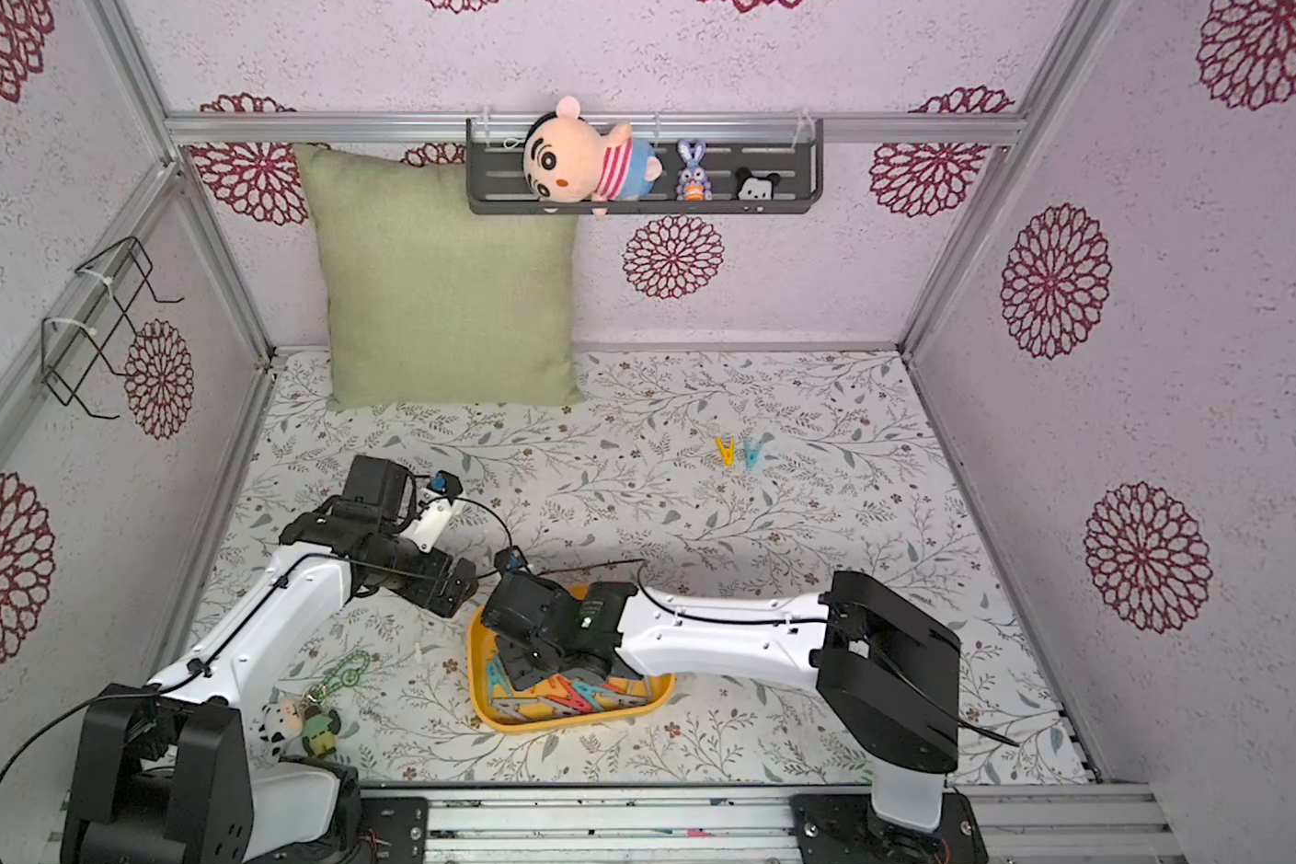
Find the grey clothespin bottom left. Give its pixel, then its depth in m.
(508, 705), 0.836 m
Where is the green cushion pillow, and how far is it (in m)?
(451, 284), 1.000 m
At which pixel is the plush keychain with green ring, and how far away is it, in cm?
(303, 715), 82.5 cm
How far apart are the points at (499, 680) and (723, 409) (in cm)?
58.0
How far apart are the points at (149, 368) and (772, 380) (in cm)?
97.7
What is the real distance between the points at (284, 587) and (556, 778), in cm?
43.9
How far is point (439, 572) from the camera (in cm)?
76.4
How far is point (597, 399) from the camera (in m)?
1.173
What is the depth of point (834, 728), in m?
0.833
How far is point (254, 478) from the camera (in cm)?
106.8
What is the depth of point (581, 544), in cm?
99.3
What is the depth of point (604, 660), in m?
0.605
